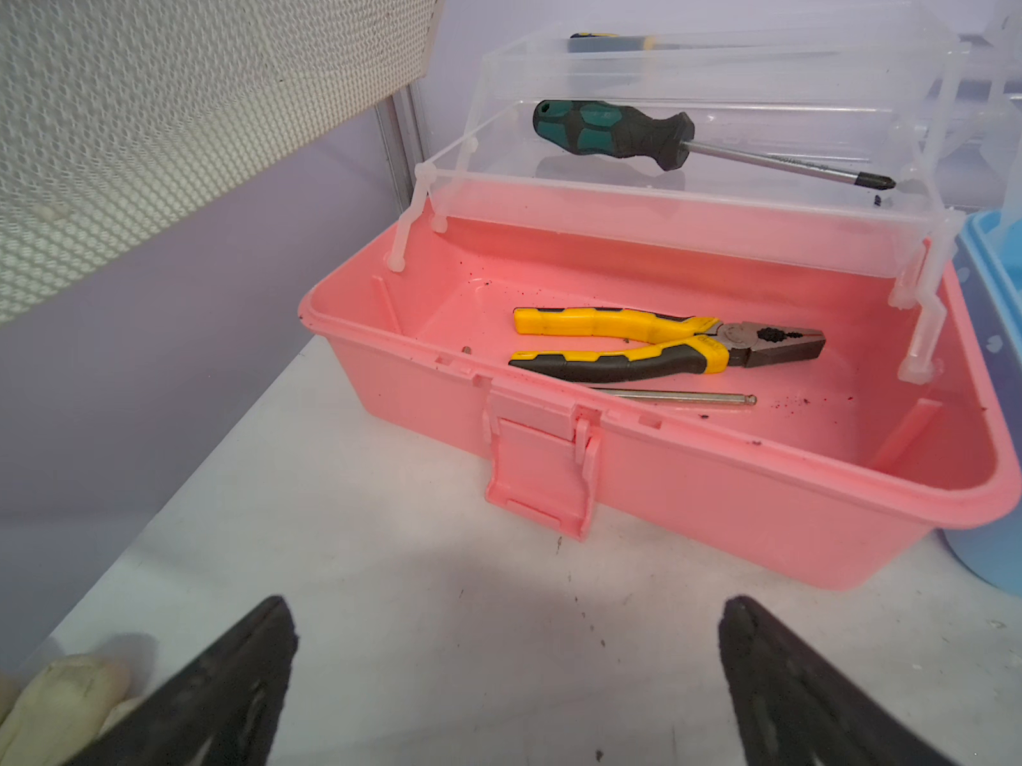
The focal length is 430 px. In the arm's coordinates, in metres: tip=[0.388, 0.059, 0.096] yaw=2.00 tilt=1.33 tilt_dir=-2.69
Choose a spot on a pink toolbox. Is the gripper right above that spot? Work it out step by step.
Pink toolbox: pixel (706, 503)
Going straight down, the gripper lands at: (534, 721)
Gap right in the picture ≈ 0.065 m
Gap up in the picture ≈ 0.049 m
Picture right, in the arm's axes = (cos(yaw), sin(yaw)) = (cos(2.00), sin(2.00)) = (-0.416, 0.909)
Picture up, in the arm's axes = (-sin(yaw), cos(yaw)) = (-0.909, -0.416)
Move = gap right * picture right + gap up * picture up = 0.065 * (-0.416, 0.909) + 0.049 * (-0.909, -0.416) = (-0.072, 0.039) m
New position = tip + move = (0.388, 0.059) + (-0.072, 0.039) = (0.316, 0.098) m
Length of the move = sqrt((-0.072)^2 + 0.039^2) = 0.082 m
Lined up (within 0.02 m)? 0.082 >= 0.02, so no
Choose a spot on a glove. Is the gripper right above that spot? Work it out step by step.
Glove: pixel (4, 701)
Going straight down, the gripper lands at: (534, 721)
Gap right in the picture ≈ -0.193 m
Gap up in the picture ≈ 0.006 m
Picture right, in the arm's axes = (cos(yaw), sin(yaw)) = (cos(2.00), sin(2.00)) = (-0.416, 0.909)
Picture up, in the arm's axes = (-sin(yaw), cos(yaw)) = (-0.909, -0.416)
Move = gap right * picture right + gap up * picture up = -0.193 * (-0.416, 0.909) + 0.006 * (-0.909, -0.416) = (0.075, -0.178) m
New position = tip + move = (0.388, 0.059) + (0.075, -0.178) = (0.463, -0.119) m
Length of the move = sqrt(0.075^2 + (-0.178)^2) = 0.193 m
Lined up (within 0.02 m)? 0.193 >= 0.02, so no
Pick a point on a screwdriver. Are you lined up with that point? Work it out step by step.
Screwdriver: pixel (614, 135)
Going straight down, the gripper lands at: (534, 721)
Gap right in the picture ≈ 0.066 m
Gap up in the picture ≈ 0.261 m
Picture right, in the arm's axes = (cos(yaw), sin(yaw)) = (cos(2.00), sin(2.00)) = (-0.416, 0.909)
Picture up, in the arm's axes = (-sin(yaw), cos(yaw)) = (-0.909, -0.416)
Move = gap right * picture right + gap up * picture up = 0.066 * (-0.416, 0.909) + 0.261 * (-0.909, -0.416) = (-0.265, -0.049) m
New position = tip + move = (0.388, 0.059) + (-0.265, -0.049) = (0.123, 0.010) m
Length of the move = sqrt((-0.265)^2 + (-0.049)^2) = 0.269 m
Lined up (within 0.02 m)? 0.269 >= 0.02, so no
